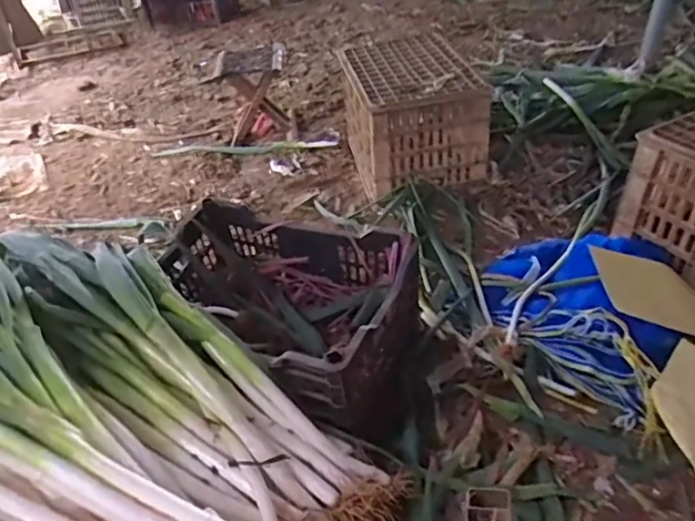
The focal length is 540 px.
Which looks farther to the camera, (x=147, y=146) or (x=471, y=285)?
(x=147, y=146)

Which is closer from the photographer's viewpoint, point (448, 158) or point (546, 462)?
point (546, 462)

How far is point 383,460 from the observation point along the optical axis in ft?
2.60

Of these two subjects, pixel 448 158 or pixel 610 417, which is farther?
pixel 448 158

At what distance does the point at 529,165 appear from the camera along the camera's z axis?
1.57 meters

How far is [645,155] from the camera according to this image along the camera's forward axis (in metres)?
1.09

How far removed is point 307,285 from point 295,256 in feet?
0.21

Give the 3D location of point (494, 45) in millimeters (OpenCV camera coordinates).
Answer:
(625, -915, 2317)

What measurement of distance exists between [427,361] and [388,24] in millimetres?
2153

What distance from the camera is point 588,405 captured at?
971 mm

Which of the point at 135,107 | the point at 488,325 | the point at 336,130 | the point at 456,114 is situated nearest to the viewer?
the point at 488,325

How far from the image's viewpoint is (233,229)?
3.741 feet

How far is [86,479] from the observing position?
61.7cm

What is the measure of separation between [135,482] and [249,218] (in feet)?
1.88

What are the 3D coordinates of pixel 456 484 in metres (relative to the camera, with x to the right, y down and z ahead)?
(0.164, 0.336, 0.820)

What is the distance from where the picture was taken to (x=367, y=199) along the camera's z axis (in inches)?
62.28

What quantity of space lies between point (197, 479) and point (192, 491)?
0.061 ft

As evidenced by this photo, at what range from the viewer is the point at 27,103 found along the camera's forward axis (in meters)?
2.38

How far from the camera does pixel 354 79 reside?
1484mm

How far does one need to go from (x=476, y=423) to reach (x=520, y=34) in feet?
6.53

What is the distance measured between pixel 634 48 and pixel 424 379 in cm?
173.8

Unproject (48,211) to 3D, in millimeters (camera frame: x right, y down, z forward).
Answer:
(-929, -151, 1694)

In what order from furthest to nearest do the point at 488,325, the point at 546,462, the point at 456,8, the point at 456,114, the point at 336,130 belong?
the point at 456,8
the point at 336,130
the point at 456,114
the point at 488,325
the point at 546,462
